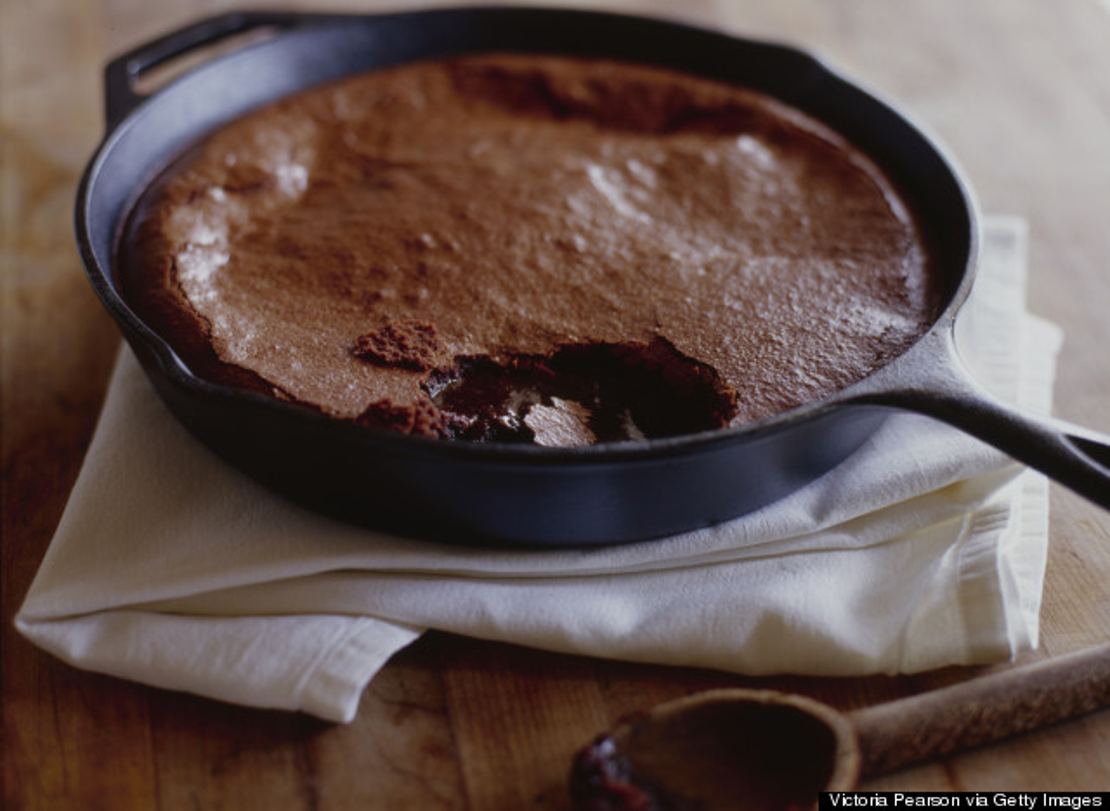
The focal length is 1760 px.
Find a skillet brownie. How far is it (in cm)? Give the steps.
Pixel: (528, 255)
Endpoints: (118, 248), (930, 269)
Span in pixels = √((930 - 118)² + (269 - 248)²) = 812 px
True span ≈ 27.3 cm
Distance = focal length × true span / span in pixels = 1760 × 27.3 / 812 = 59.2 cm
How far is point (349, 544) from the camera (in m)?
0.515
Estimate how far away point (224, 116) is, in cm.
66.8
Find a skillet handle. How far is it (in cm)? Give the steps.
Pixel: (176, 49)
Endpoints: (104, 90), (309, 14)
Span in pixels = √((309 - 104)² + (90 - 14)²) = 219 px
True span ≈ 8.1 cm
Distance = focal length × true span / span in pixels = 1760 × 8.1 / 219 = 65.1 cm
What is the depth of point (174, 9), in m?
0.819
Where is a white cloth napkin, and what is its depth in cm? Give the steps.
Pixel: (666, 600)
Endpoints: (25, 609), (1039, 522)
Span in pixels = √((1039 - 25)² + (609 - 522)²) = 1018 px
True span ≈ 29.6 cm
Distance = focal length × true span / span in pixels = 1760 × 29.6 / 1018 = 51.2 cm
